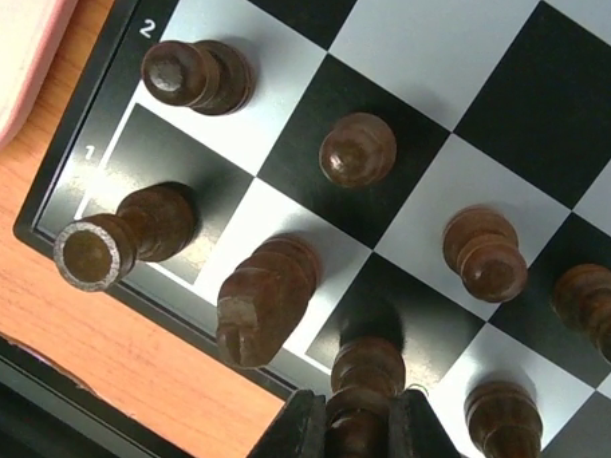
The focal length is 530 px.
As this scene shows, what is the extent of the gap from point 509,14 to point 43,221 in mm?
117

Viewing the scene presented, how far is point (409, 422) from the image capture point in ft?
0.249

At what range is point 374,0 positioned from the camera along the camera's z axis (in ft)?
0.354

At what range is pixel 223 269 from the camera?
12.8 centimetres

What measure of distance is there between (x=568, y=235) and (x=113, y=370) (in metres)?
0.131

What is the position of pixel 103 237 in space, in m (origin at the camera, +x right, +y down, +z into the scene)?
(-0.036, 0.002, 0.097)

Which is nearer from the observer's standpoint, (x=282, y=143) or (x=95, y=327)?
(x=282, y=143)

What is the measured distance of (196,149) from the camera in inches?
4.80

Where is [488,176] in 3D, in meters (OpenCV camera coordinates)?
(0.040, -0.012, 0.112)

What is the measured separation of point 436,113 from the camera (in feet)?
0.363

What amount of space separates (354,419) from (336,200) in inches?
1.98

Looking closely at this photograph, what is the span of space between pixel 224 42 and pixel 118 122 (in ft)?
0.101

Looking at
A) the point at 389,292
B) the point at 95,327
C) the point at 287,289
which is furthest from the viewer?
the point at 95,327

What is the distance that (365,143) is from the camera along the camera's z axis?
8.9cm

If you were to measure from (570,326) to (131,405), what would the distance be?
12.5cm

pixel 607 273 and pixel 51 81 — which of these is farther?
pixel 51 81

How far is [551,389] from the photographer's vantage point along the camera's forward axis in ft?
0.395

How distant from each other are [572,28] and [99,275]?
0.104 meters

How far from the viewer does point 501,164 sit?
0.111 meters

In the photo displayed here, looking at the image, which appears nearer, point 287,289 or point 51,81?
point 287,289

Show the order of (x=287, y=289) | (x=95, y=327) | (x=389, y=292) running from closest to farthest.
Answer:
(x=287, y=289)
(x=389, y=292)
(x=95, y=327)

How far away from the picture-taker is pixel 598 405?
0.119 metres

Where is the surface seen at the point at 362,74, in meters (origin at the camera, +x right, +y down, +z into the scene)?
(0.012, -0.033, 0.112)
